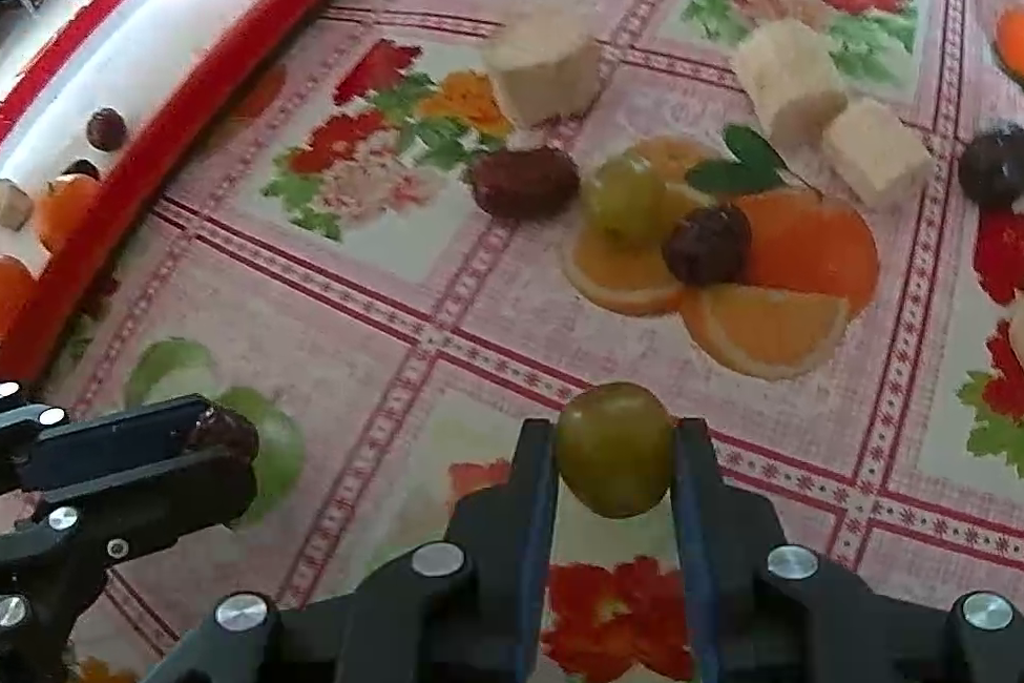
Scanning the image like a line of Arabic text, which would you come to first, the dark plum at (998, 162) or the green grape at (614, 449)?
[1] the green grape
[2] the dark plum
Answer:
[2] the dark plum
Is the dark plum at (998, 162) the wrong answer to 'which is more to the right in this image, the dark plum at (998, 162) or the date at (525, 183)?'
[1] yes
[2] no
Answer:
[2] no
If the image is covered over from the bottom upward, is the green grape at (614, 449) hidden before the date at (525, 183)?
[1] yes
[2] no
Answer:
[1] yes
